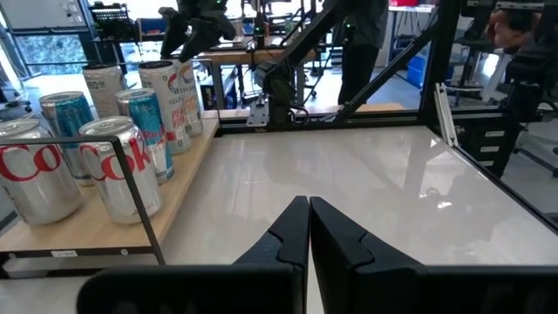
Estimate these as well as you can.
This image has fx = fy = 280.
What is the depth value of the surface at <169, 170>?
17.1 in
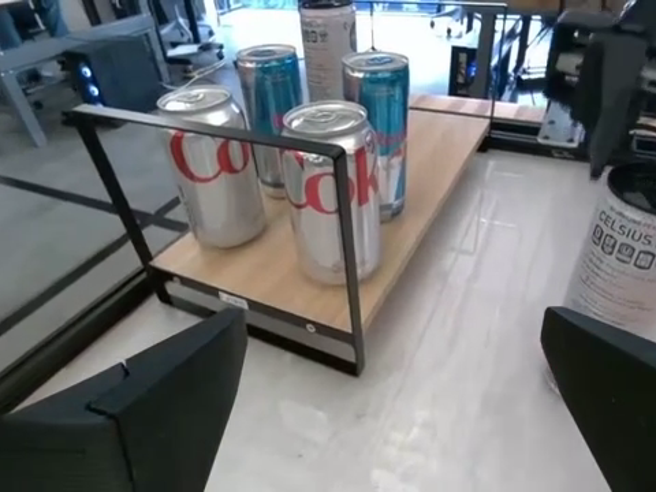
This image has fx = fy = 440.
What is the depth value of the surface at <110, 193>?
13.4 in
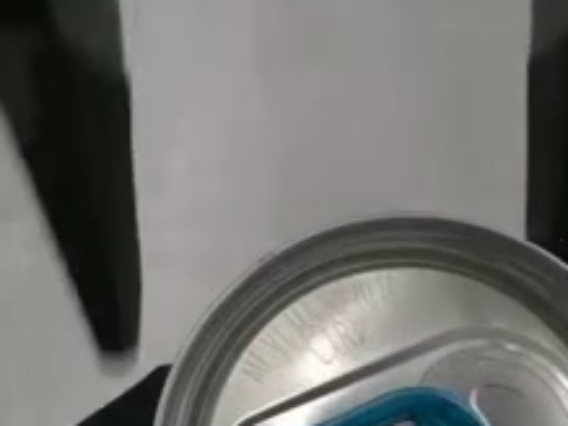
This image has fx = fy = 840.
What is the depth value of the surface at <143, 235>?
13.0 in
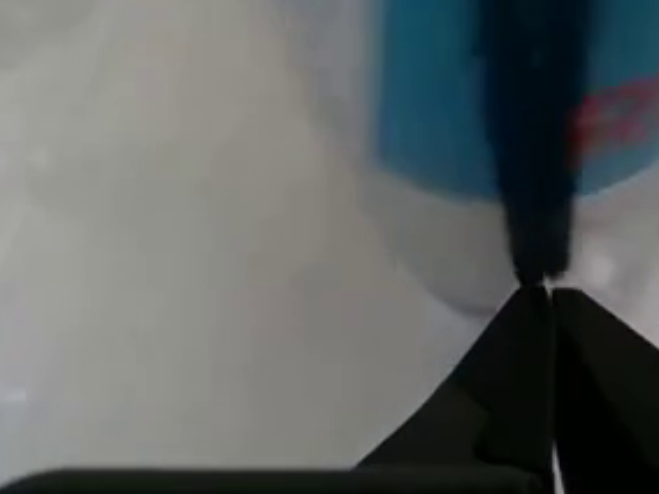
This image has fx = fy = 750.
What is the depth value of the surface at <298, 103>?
7.1 in
